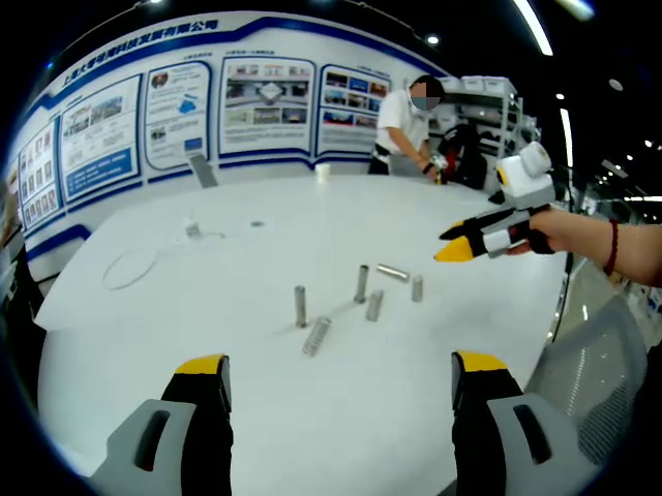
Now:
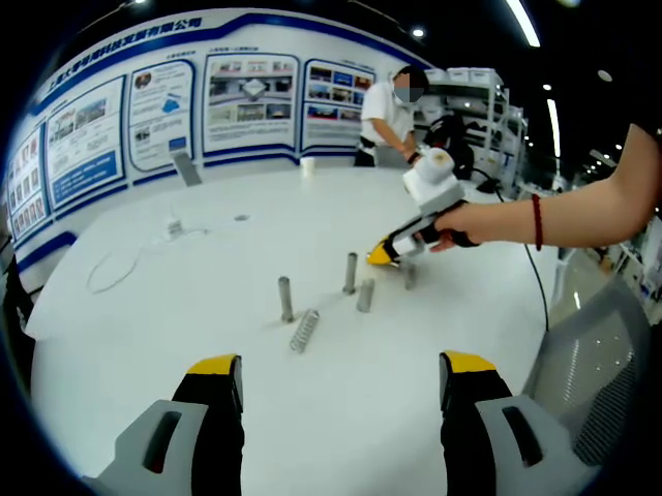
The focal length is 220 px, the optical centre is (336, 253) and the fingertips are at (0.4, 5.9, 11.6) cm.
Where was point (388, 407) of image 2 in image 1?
[393, 410]
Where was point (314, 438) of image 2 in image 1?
[320, 436]
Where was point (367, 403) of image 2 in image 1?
[373, 406]
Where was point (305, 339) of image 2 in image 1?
[317, 343]
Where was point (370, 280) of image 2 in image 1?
[380, 291]
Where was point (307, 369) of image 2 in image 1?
[317, 373]
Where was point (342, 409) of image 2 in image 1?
[348, 410]
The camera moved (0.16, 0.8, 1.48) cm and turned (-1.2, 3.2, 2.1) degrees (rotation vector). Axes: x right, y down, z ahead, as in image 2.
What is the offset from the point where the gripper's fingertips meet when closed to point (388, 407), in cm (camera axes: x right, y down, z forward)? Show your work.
In image 1: (393, 410)
Lens distortion: too large to triangulate
Estimated depth ≈ 15.5 cm
Right of the camera ≈ 4.6 cm
Down from the camera ≈ 13.6 cm
Offset = (right, down, depth) − fingertips = (4.6, 13.6, 15.5) − (0.4, 5.9, 11.6) = (4.2, 7.7, 3.9) cm
Would the fingertips close on that exact spot? no
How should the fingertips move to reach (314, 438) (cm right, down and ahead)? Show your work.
In image 1: (320, 436)
Lens distortion: too large to triangulate
Estimated depth ≈ 12.8 cm
Right of the camera ≈ -1.7 cm
Down from the camera ≈ 14.8 cm
Offset = (right, down, depth) − fingertips = (-1.7, 14.8, 12.8) − (0.4, 5.9, 11.6) = (-2.1, 8.9, 1.2) cm
Would the fingertips close on that exact spot? no
